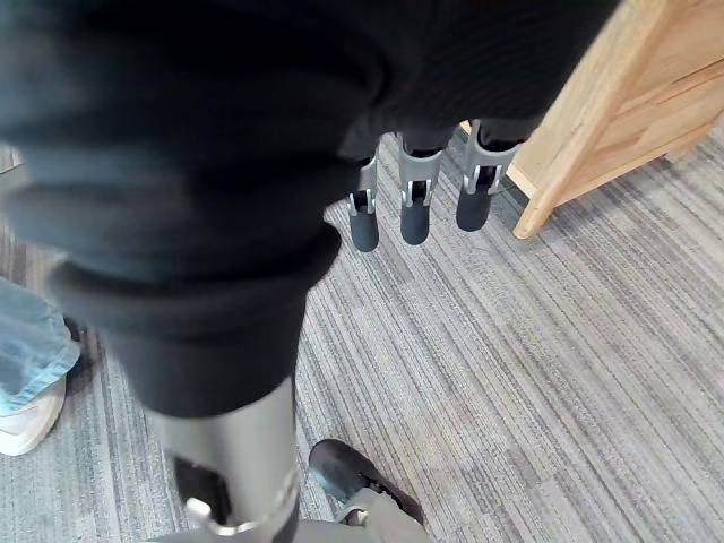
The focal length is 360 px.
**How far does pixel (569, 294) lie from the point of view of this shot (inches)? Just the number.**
23.7

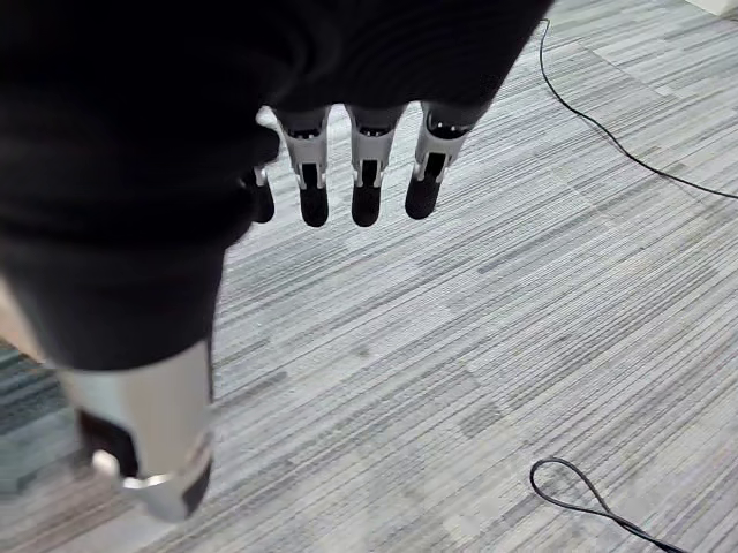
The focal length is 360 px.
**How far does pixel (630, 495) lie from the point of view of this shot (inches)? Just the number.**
20.2

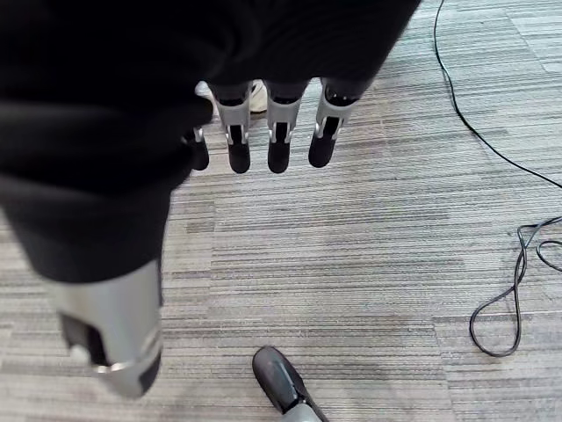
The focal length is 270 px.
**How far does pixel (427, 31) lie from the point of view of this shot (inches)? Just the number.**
35.0

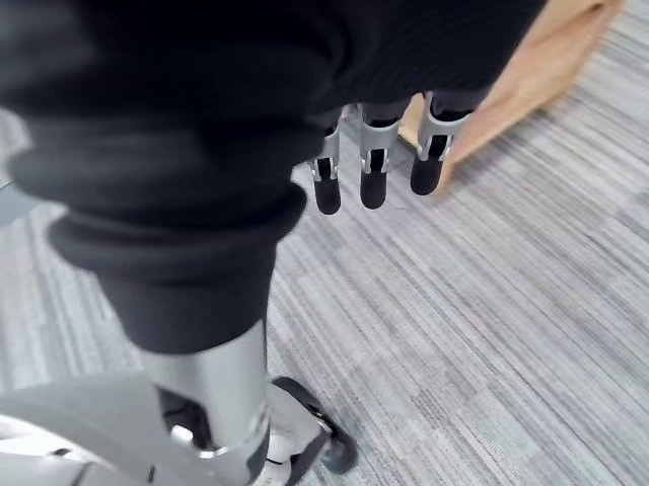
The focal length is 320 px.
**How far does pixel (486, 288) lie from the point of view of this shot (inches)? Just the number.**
24.0

